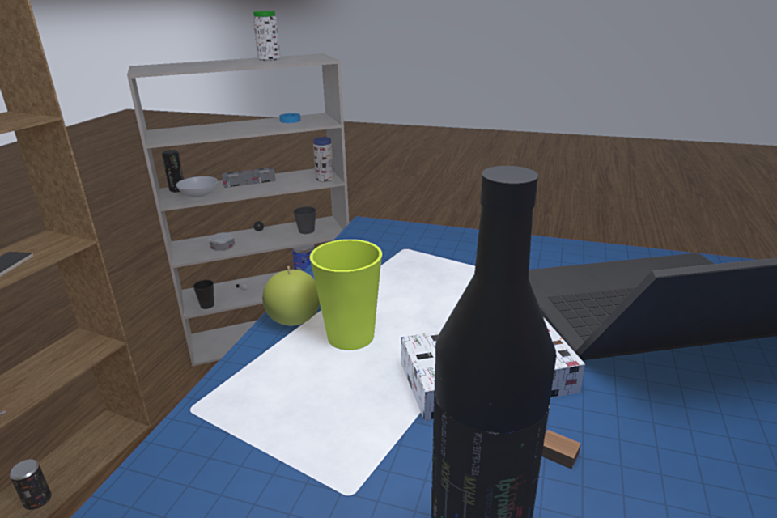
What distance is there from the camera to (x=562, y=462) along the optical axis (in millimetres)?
498

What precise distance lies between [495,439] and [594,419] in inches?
10.27

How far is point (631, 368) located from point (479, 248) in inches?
15.72

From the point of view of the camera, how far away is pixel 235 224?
3.145 m

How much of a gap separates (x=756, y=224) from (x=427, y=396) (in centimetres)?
318.5

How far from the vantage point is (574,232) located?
2963 millimetres

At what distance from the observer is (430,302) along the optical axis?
754 millimetres

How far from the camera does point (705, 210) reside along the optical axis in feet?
10.535

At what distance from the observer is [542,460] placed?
50.6cm

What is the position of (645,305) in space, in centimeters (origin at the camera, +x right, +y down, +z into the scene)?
(24.3, 4.4, 52.1)

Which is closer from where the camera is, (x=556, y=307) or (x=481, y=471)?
(x=481, y=471)

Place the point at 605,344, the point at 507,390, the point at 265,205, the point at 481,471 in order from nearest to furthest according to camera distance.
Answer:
the point at 507,390 < the point at 481,471 < the point at 605,344 < the point at 265,205

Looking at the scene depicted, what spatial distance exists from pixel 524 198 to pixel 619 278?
556 mm

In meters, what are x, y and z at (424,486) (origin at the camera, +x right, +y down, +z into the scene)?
(0.032, 0.199, 0.482)

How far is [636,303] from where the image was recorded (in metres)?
0.512

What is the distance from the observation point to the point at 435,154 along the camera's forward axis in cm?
432.3

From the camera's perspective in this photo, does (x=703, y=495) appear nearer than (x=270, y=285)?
Yes
